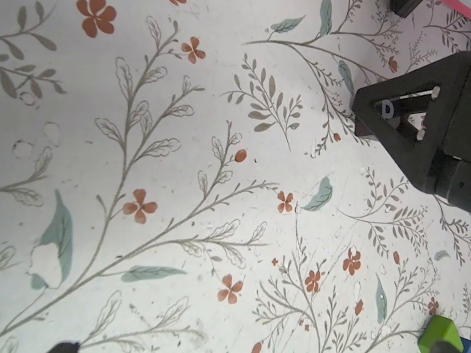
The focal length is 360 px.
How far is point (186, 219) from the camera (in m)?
0.176
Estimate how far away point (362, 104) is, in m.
0.239
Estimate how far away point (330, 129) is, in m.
0.237
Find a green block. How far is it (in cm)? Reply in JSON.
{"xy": [444, 326], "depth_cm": 27.9}
